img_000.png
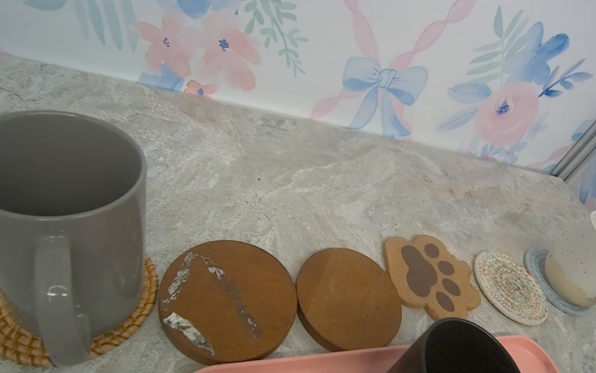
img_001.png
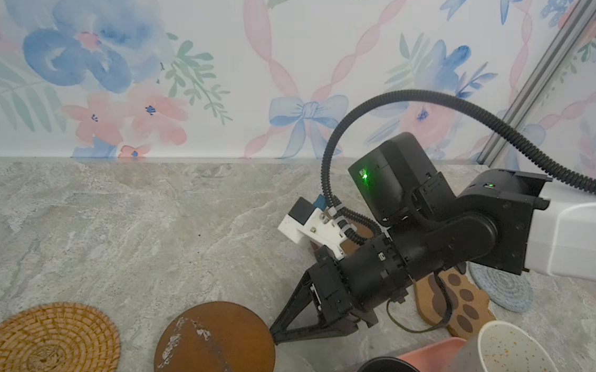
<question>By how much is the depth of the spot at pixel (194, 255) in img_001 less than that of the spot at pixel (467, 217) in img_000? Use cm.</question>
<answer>7.3cm</answer>
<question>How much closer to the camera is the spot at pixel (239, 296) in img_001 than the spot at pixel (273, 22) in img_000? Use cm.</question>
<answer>10.2cm</answer>
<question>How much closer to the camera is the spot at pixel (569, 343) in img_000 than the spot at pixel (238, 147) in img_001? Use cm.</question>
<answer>22.6cm</answer>
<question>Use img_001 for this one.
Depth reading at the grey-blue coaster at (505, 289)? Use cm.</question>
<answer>50.6cm</answer>
